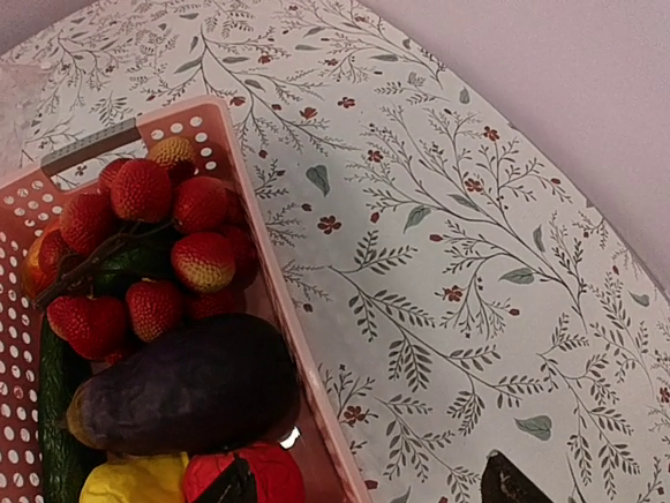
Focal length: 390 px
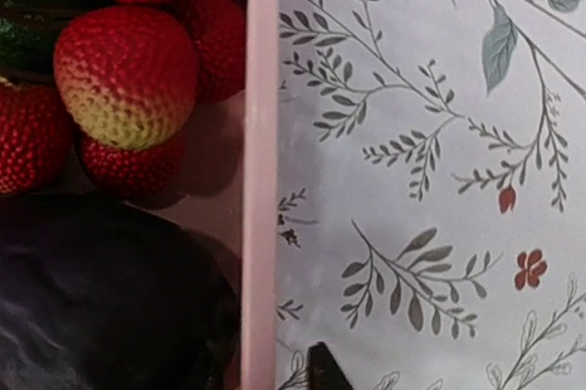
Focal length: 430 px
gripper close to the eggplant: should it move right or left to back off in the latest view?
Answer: right
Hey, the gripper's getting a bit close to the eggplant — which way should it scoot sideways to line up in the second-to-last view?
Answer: left
